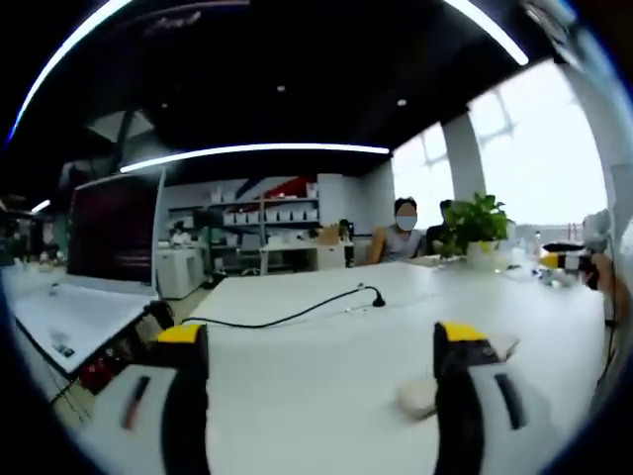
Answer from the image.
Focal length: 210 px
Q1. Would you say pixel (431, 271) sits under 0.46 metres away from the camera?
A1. no

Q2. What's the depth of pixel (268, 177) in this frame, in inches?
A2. around 196.5 inches

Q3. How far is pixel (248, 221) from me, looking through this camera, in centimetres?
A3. around 474.0 centimetres

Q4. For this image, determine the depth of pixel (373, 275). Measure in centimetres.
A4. around 91.0 centimetres

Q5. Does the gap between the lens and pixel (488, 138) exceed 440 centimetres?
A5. no

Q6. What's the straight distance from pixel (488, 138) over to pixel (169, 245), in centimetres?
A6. around 522.9 centimetres

